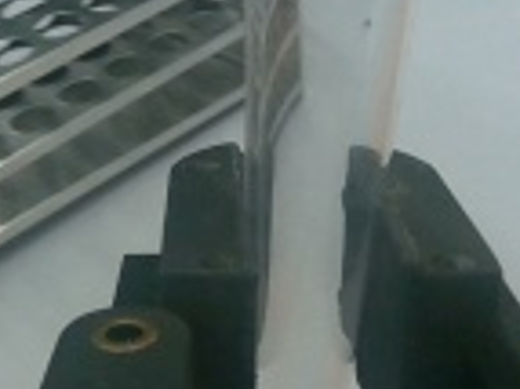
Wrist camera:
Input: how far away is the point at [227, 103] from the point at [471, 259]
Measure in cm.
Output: I'd say 28.9 cm.
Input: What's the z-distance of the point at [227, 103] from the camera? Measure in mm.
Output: The point at [227, 103] sits about 362 mm away.
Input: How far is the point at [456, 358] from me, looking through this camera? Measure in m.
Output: Roughly 0.080 m.
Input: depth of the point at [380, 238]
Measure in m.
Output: 0.084 m from the camera.
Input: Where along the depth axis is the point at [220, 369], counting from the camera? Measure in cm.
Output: Maybe 8.0 cm.
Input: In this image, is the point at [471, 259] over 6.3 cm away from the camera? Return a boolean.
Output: true
